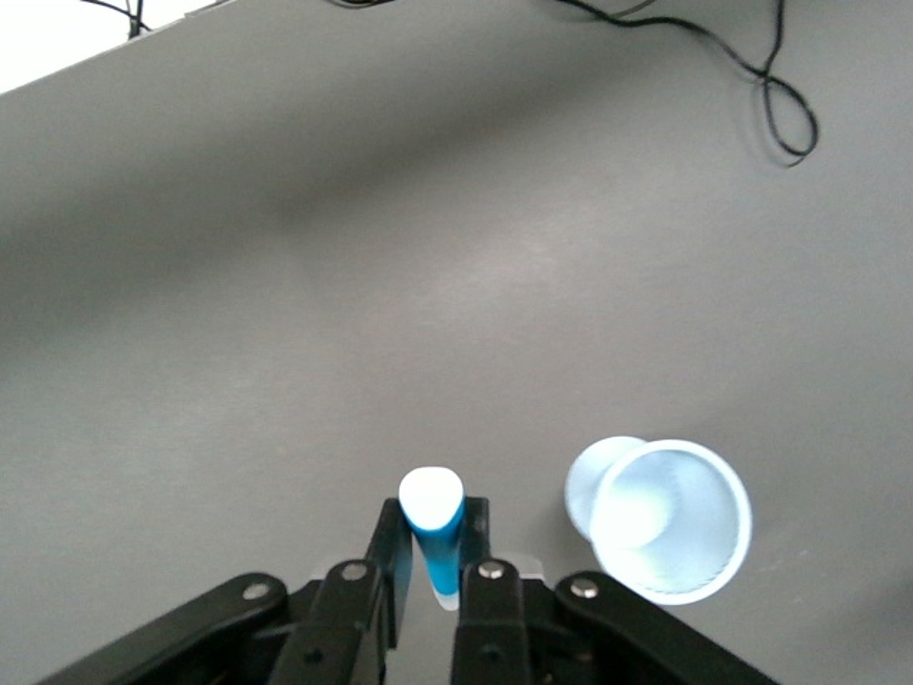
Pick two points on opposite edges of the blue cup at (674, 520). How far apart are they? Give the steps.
True size ≈ 12.1 cm
Opposite edges: (571, 520), (751, 520)
Size in pixels = 751 − 571 = 180 px
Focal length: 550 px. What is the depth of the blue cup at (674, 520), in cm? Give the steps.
Depth = focal length × true size / size in pixels = 550 × 12.1 / 180 = 37.0 cm
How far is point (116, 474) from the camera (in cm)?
39.4
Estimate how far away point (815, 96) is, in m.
0.442
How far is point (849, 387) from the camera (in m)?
0.417
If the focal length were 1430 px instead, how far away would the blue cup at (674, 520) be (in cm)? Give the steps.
Depth = focal length × true size / size in pixels = 1430 × 12.1 / 180 = 96.1 cm
